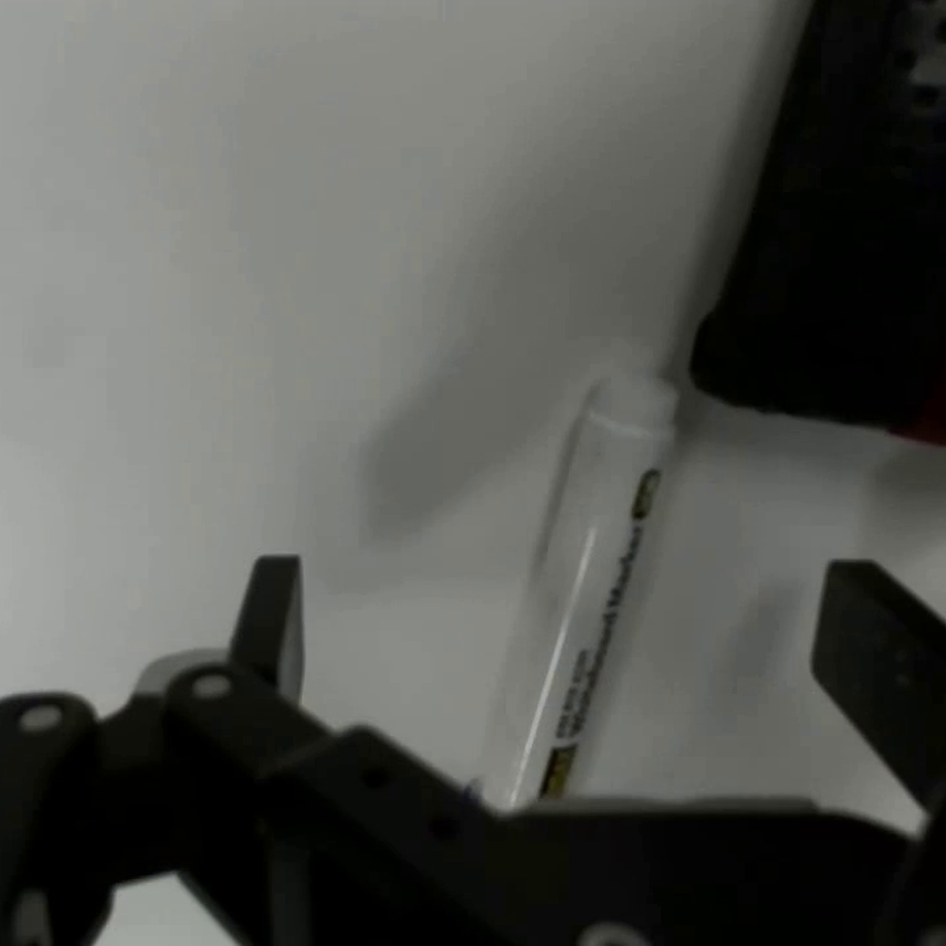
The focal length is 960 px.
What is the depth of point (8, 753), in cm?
10.2
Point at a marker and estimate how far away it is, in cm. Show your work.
Location: (591, 566)
Edge pixels: (529, 576), (624, 602)
Size in pixels = sqrt((624 - 529)**2 + (602 - 576)**2) = 98 px
True size ~ 1.8 cm
Depth = focal length * true size / size in pixels = 960 * 1.8 / 98 = 17.6 cm
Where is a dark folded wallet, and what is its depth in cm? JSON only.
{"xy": [920, 250], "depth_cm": 13.2}
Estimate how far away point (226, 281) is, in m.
0.160
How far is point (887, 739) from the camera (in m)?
0.139
